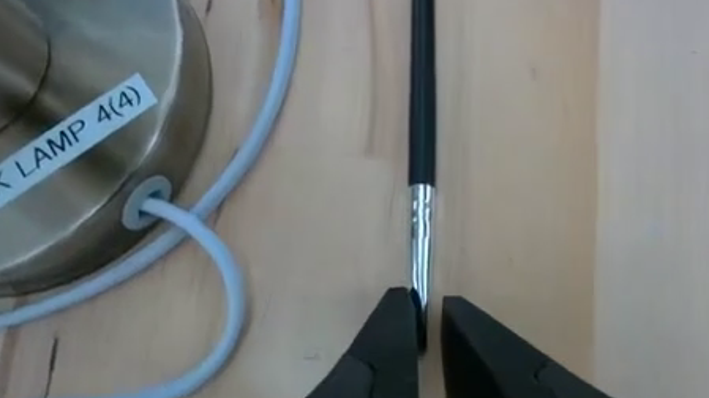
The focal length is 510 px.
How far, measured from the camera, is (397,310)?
0.080 meters

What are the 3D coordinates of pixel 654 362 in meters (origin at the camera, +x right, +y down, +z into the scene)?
(0.052, 0.028, 0.082)

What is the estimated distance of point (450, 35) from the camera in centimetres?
10.0

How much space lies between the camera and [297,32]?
0.345ft

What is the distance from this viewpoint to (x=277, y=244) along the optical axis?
0.096 metres

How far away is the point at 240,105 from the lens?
10.3 centimetres

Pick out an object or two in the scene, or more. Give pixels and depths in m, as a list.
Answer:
- silver ferrule [420,264]: 0.092 m
- thin dark paintbrush [423,84]: 0.099 m

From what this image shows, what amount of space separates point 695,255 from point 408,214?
0.052 metres

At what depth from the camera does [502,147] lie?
9.4cm

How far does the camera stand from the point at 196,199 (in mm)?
100

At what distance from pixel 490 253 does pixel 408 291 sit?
0.054ft

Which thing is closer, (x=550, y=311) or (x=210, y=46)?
(x=550, y=311)

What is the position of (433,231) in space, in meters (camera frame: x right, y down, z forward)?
(0.015, 0.006, 0.093)

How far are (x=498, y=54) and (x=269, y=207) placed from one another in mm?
52

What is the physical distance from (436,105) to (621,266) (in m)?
0.045

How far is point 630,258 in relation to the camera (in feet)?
0.284
